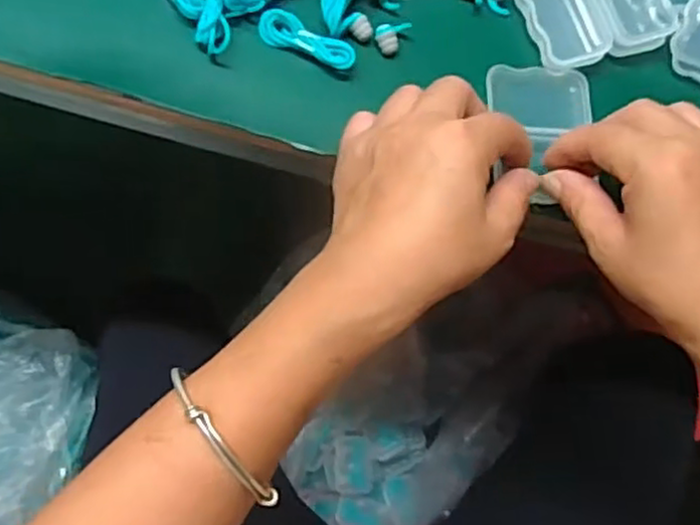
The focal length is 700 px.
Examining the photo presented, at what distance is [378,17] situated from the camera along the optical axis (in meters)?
0.39

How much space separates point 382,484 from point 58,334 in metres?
0.41

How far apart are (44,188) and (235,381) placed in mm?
1093

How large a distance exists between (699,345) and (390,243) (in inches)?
5.22

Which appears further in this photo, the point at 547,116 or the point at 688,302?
the point at 547,116

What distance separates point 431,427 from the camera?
738 millimetres

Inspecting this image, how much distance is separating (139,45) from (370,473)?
49.6cm

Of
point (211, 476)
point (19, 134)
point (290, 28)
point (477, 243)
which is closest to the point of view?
point (211, 476)

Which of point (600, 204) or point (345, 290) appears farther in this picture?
point (600, 204)

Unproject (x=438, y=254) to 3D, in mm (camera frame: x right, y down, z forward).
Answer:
(35, -3, 286)

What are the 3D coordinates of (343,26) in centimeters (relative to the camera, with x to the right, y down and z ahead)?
(-0.4, -12.1, 36.6)

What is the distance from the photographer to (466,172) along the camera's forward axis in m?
0.29

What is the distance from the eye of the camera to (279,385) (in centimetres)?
27.7

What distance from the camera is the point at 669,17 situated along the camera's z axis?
0.40m

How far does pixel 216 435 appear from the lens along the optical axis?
10.53 inches

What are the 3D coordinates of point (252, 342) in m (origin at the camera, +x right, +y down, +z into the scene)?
(-0.041, 0.034, 0.288)

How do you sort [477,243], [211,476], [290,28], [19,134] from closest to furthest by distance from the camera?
[211,476], [477,243], [290,28], [19,134]

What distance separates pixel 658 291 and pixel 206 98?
241mm

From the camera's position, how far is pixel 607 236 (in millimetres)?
310

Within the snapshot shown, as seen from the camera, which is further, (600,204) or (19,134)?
(19,134)

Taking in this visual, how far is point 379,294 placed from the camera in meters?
0.28

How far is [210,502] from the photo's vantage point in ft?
0.87

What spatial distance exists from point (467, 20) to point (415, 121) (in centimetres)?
11.9
